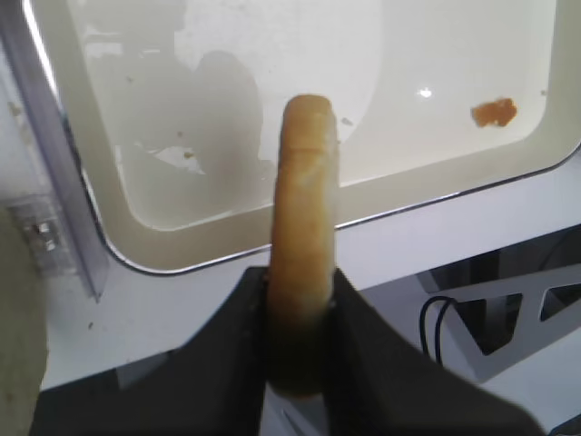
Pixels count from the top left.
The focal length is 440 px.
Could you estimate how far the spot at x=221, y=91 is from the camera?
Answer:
20.2 centimetres.
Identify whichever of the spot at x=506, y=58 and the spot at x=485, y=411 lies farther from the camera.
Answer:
The spot at x=506, y=58.
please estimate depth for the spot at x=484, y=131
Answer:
25.0 centimetres.
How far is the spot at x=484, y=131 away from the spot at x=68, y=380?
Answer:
26.0 centimetres.
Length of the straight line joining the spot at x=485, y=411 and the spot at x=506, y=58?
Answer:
22.4 centimetres.
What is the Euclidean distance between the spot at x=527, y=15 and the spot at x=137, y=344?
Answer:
26.6 centimetres.
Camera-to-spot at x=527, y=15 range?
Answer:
23.0 centimetres.
